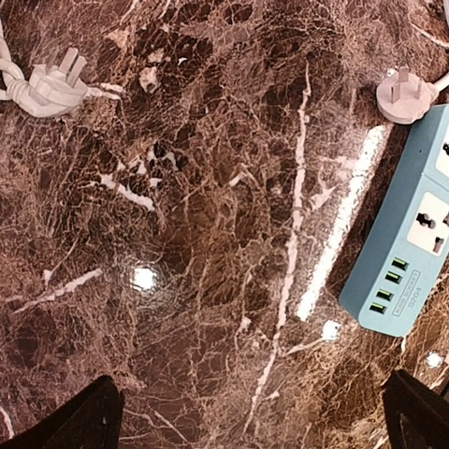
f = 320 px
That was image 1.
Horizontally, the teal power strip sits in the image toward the right.
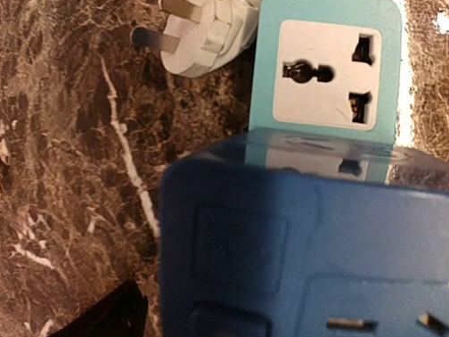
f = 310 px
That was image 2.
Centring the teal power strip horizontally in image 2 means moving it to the left.
